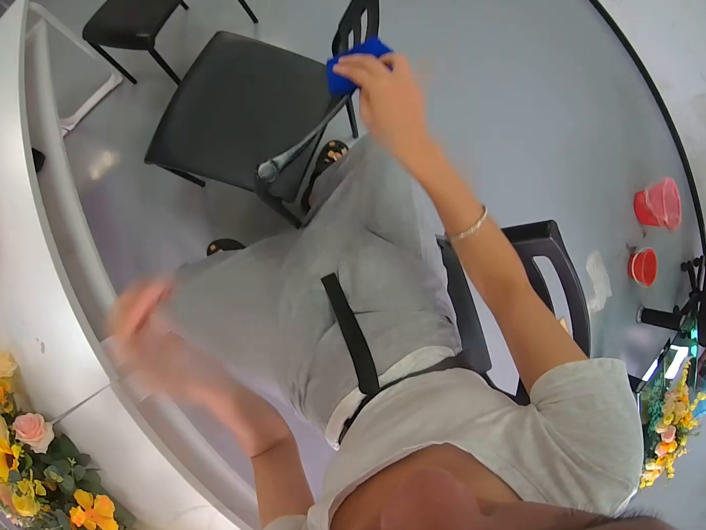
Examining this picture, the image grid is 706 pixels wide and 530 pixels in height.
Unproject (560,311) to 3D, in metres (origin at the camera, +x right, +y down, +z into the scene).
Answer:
(0.335, 0.077, 0.424)

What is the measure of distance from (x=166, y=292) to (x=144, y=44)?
0.887 metres

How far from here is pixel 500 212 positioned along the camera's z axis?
5.173 ft

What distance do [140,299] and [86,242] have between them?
49.5cm

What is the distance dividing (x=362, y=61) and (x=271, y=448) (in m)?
0.502

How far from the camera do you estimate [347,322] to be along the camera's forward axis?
557 millimetres

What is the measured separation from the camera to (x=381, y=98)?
307 mm

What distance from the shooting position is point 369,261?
0.576 m

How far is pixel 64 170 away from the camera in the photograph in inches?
17.56

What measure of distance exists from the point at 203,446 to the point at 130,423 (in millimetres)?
198

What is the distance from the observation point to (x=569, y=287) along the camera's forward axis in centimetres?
39.3

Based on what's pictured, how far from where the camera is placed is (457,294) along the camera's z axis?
66.6 cm

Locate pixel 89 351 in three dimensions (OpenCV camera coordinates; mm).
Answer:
(-391, 137, 335)

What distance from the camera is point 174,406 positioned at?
0.479m

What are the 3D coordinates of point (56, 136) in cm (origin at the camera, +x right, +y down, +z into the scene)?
(-68.2, -29.3, 43.6)

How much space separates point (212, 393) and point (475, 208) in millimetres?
327

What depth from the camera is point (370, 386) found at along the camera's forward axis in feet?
1.481
